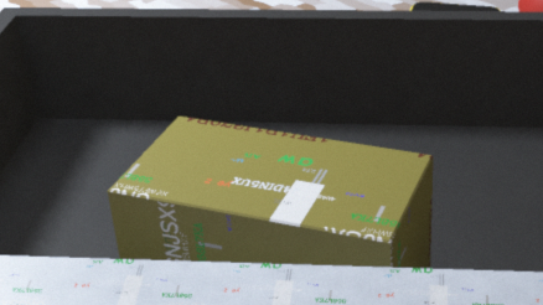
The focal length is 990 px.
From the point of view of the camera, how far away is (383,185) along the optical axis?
41.8cm

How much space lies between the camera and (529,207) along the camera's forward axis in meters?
0.531

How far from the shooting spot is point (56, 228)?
1.788 ft

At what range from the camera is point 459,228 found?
52.0 centimetres

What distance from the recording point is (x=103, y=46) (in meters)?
0.616

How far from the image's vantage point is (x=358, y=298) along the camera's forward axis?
353 millimetres
